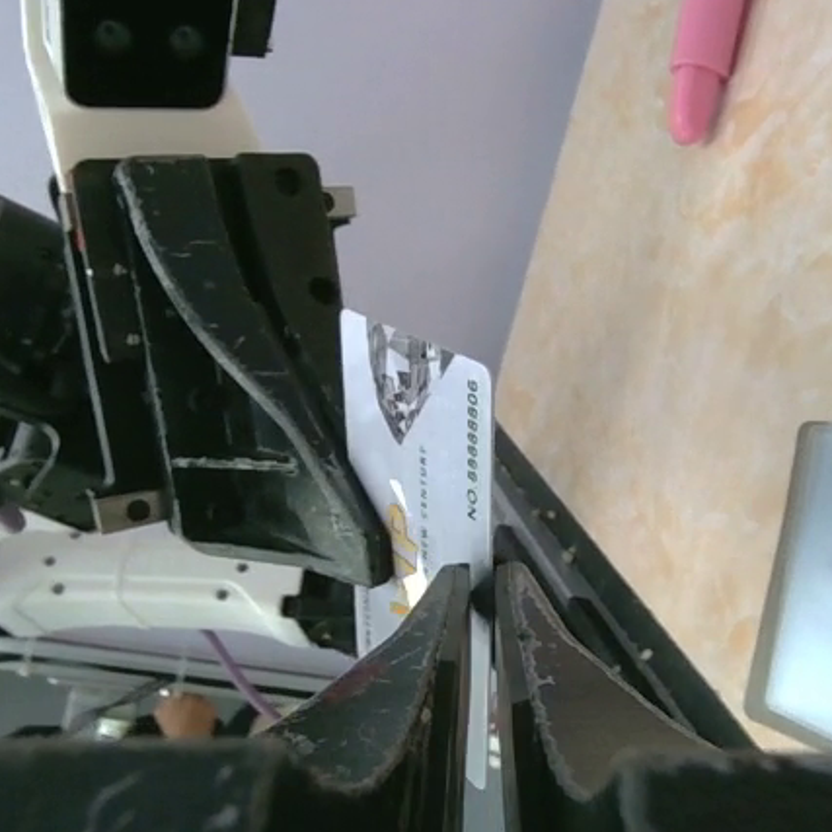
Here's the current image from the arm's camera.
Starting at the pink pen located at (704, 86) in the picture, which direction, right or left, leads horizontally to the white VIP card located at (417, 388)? left
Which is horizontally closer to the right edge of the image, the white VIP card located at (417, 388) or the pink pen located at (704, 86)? the pink pen
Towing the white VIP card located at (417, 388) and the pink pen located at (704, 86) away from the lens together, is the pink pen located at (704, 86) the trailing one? no
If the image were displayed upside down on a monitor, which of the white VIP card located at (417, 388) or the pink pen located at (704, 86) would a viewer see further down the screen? the pink pen
